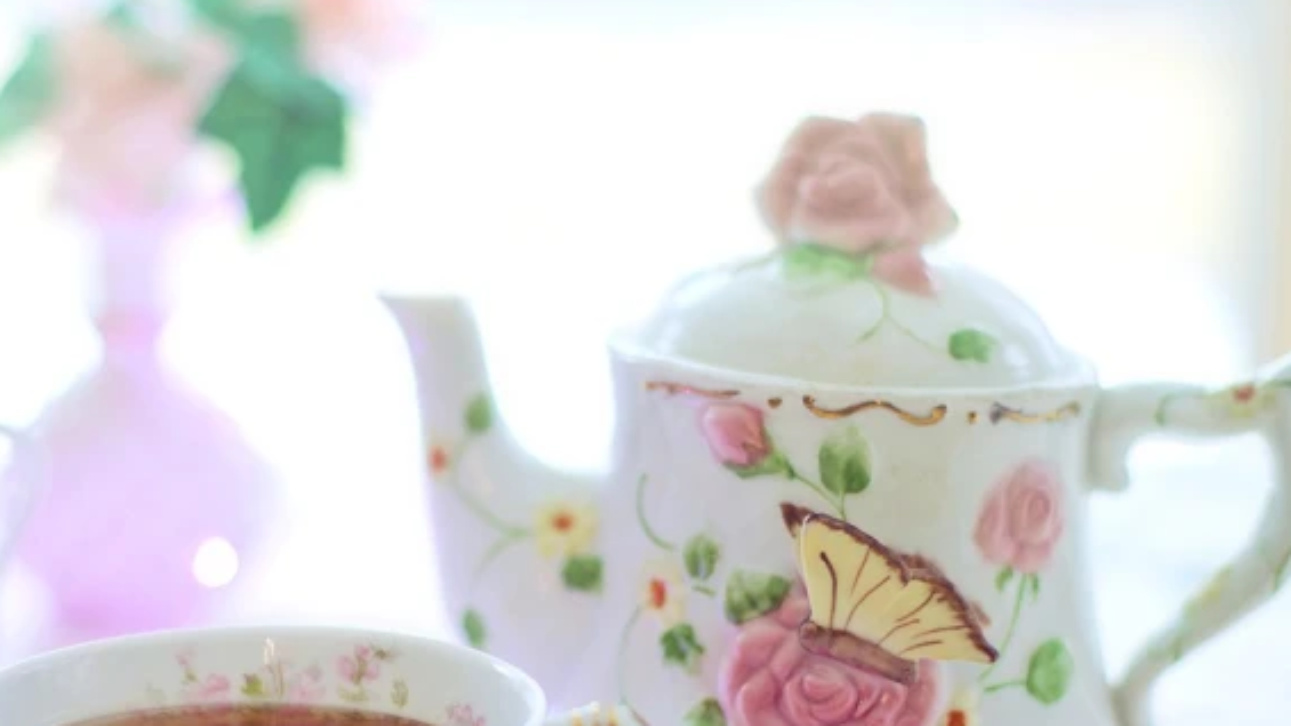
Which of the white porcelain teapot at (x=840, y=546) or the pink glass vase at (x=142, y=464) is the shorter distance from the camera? The white porcelain teapot.
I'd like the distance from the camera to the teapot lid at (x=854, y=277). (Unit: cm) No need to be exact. 63 cm.
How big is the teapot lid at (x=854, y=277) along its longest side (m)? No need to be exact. 0.09 m.
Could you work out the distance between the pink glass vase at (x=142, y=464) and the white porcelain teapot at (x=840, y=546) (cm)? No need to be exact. 25 cm.
